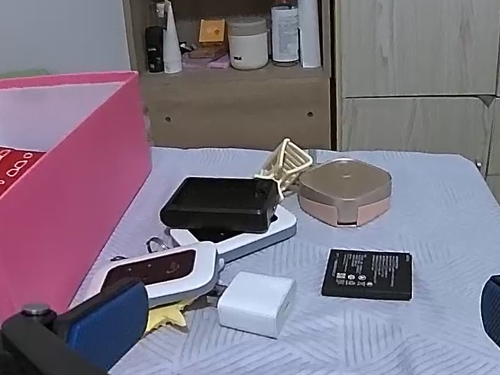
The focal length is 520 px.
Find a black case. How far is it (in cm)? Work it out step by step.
Location: (233, 205)
Endpoints: (166, 202), (275, 206)
Size in the image = √((275 - 166)² + (206 - 202)²) = 109 px
True size ≈ 9.5 cm
Depth = focal length · true size / size in the image = 520 · 9.5 / 109 = 45.3 cm
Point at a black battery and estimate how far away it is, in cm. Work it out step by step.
Location: (356, 274)
Endpoints: (326, 272), (411, 277)
Size in the image = √((411 - 326)² + (277 - 272)²) = 85 px
True size ≈ 6.4 cm
Depth = focal length · true size / size in the image = 520 · 6.4 / 85 = 39.2 cm
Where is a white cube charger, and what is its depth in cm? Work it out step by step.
Location: (256, 302)
Endpoints: (222, 293), (289, 310)
Size in the image = √((289 - 222)² + (310 - 293)²) = 69 px
True size ≈ 4.6 cm
Depth = focal length · true size / size in the image = 520 · 4.6 / 69 = 34.7 cm
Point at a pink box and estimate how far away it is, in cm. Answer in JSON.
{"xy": [36, 243], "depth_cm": 30.9}
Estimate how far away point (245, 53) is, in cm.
127.0
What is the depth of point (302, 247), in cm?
42.7
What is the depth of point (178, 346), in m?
0.319
